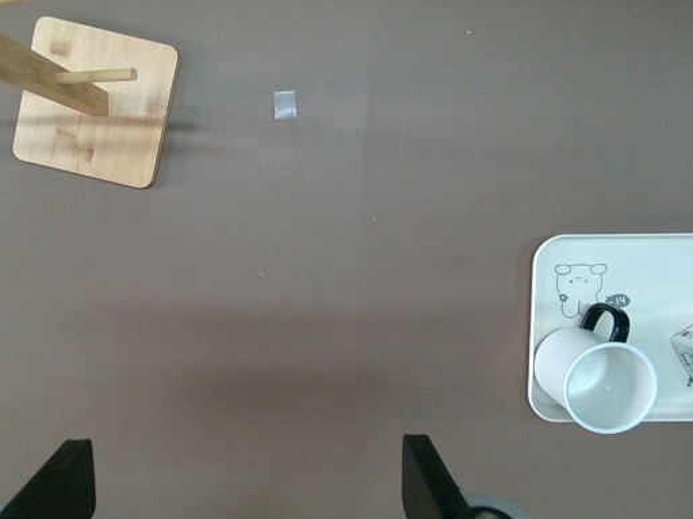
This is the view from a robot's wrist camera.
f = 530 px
Would a coin placed midway between the wooden block at [113, 147] and the cup be on the left of the cup in the photo?
Yes

Which direction, as seen by the camera, would carry the wooden block at [113, 147] toward the cup rather than away from it: right or left?
Right

